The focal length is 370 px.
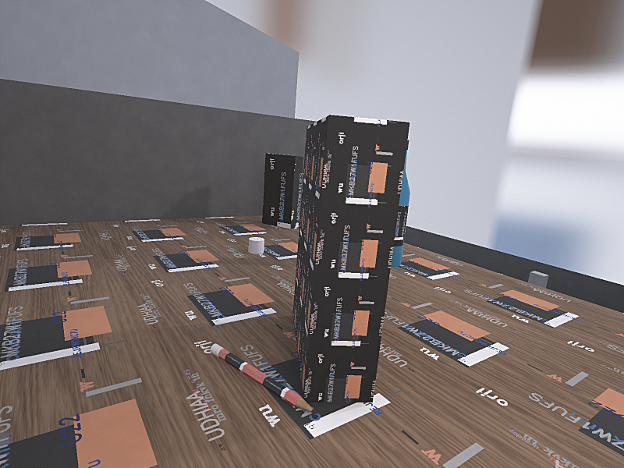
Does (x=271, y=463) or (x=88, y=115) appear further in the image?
(x=88, y=115)

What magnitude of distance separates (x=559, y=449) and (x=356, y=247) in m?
0.212

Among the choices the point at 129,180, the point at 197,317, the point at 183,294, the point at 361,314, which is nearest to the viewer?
the point at 361,314

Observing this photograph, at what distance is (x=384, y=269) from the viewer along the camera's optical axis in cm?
28.6

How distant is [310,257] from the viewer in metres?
0.311

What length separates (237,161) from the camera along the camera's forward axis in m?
1.028

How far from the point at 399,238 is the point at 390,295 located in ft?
0.532

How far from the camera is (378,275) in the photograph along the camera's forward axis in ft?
0.941

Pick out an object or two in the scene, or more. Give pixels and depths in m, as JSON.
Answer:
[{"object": "pencil", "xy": [262, 378], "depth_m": 0.320}, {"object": "box", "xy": [345, 253], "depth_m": 0.280}, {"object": "cap", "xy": [256, 245], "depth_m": 0.705}]

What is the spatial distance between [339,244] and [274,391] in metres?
0.137

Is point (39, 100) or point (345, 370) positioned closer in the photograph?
point (345, 370)

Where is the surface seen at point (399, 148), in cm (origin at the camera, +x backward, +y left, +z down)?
(-26.6, -6.2, -6.1)

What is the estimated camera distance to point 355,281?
286mm

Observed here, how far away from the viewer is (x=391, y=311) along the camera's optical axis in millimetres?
499

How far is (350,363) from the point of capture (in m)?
0.302

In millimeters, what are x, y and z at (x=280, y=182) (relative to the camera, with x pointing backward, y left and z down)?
(-941, 79, -130)

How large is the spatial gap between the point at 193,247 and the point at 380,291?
0.511 meters

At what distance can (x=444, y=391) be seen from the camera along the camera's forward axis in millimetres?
336
